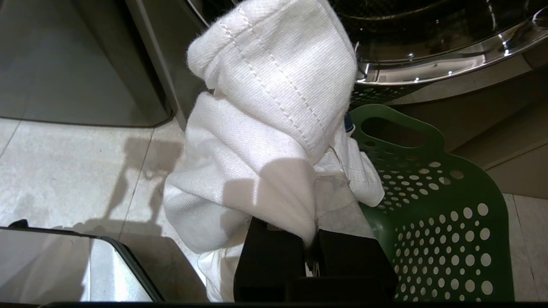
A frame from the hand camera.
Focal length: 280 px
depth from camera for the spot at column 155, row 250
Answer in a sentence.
The picture puts the spot at column 155, row 250 at a depth of 0.62 metres.
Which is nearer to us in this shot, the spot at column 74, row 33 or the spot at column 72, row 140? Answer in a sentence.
The nearer to the camera, of the spot at column 74, row 33 and the spot at column 72, row 140, is the spot at column 74, row 33.
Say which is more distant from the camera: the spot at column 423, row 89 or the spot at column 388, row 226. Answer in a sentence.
Checking the spot at column 423, row 89 against the spot at column 388, row 226, the farther from the camera turns out to be the spot at column 388, row 226.
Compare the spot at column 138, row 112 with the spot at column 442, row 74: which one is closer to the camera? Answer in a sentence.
Between the spot at column 138, row 112 and the spot at column 442, row 74, the one more in the foreground is the spot at column 442, row 74.
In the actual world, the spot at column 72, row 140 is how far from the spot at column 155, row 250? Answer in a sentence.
The real-world distance between the spot at column 72, row 140 and the spot at column 155, row 250 is approximately 0.36 metres.
